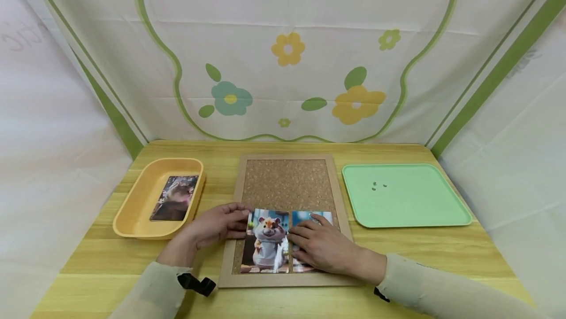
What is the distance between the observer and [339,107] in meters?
0.631

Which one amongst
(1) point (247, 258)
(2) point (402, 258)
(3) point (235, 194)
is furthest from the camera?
(3) point (235, 194)

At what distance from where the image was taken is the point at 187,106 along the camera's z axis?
0.631 metres

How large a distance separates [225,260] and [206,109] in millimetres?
476

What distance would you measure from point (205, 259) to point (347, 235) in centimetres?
34.0

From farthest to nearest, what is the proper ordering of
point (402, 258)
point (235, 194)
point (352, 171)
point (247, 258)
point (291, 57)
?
point (352, 171) → point (235, 194) → point (291, 57) → point (247, 258) → point (402, 258)

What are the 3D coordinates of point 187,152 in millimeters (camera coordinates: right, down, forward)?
(-327, -30, 702)

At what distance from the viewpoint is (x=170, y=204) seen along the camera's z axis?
55.4 cm

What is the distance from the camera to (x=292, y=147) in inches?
27.93

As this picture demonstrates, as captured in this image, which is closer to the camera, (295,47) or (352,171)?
(295,47)

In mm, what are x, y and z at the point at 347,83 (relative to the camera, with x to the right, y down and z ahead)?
(177, -236, 570)

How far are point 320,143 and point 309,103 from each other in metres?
0.183

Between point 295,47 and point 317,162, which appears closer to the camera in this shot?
point 295,47

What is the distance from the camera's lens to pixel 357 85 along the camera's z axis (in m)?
0.578

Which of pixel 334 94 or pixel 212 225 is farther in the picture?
pixel 334 94

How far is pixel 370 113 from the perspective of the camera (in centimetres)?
64.3

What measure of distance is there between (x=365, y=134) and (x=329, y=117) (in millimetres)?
154

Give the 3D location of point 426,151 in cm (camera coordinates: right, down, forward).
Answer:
(50.2, -3.1, 72.0)

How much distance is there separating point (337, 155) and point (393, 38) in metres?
0.375

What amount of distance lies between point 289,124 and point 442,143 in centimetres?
51.4

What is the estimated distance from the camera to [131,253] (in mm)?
475

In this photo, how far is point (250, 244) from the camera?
46.8 centimetres

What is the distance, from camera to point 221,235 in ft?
1.474
